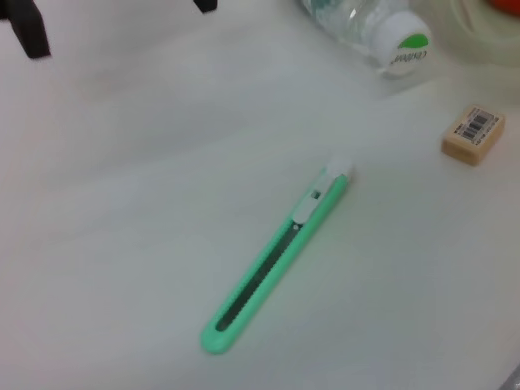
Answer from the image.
For my lab report, what is the width of the small tan eraser? No need to be exact. 3 centimeters
How much is the distance from the bottle at (381,29) to the small tan eraser at (468,140)? No need to be exact. 8 centimeters
Please report the distance between the lens and the bottle at (381,29). No need to be exact. 35 centimeters
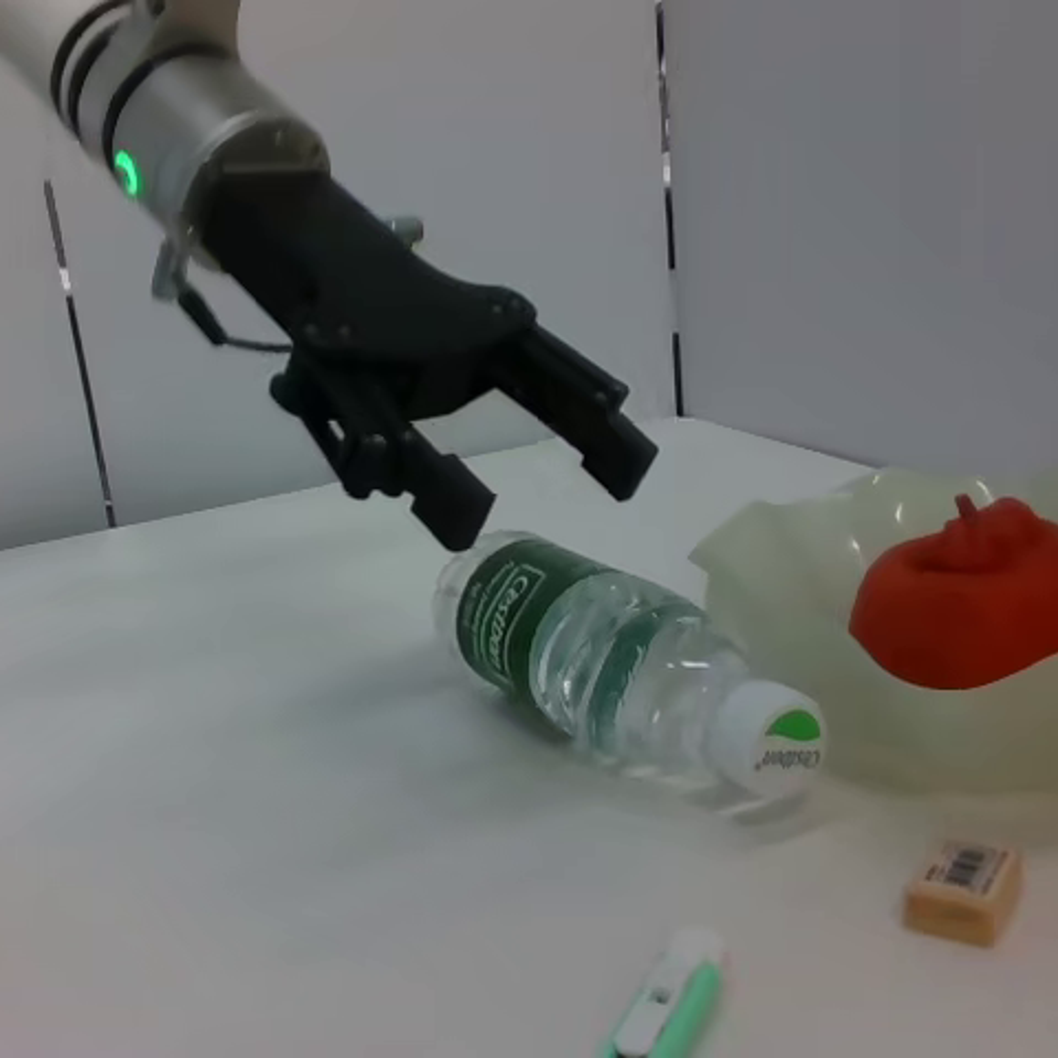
How much is the distance from the translucent plate at (785,563) to the bottle at (624,662)? No need to be exact. 11 centimeters
Please report the distance between the lens and the bottle. No need to be exact. 43 centimeters
